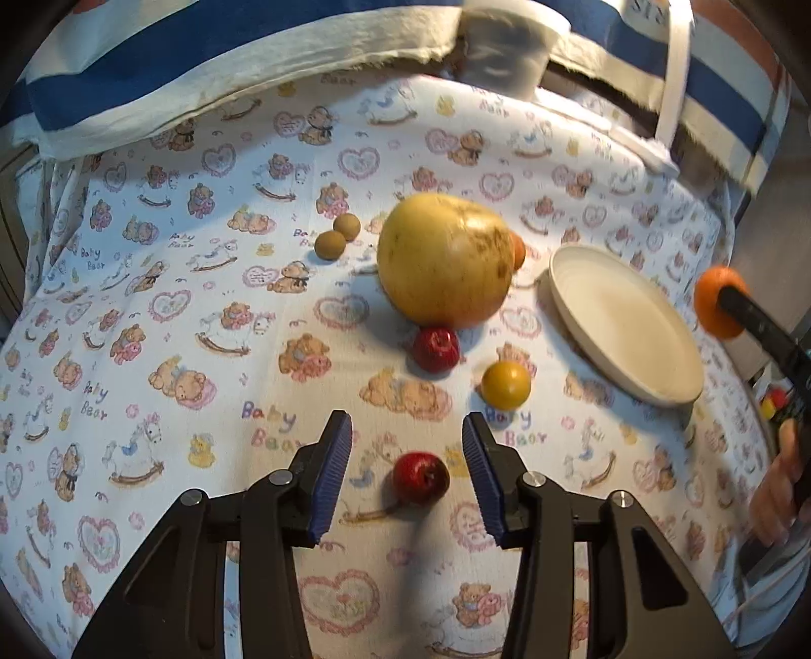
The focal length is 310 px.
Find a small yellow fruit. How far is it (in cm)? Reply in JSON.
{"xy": [505, 388], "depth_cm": 15.5}
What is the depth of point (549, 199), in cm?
27.7
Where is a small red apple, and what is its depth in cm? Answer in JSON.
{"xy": [420, 479], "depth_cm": 12.1}
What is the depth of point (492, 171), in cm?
25.4
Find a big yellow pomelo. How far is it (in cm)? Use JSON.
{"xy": [446, 257], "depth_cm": 15.5}
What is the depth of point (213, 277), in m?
0.202
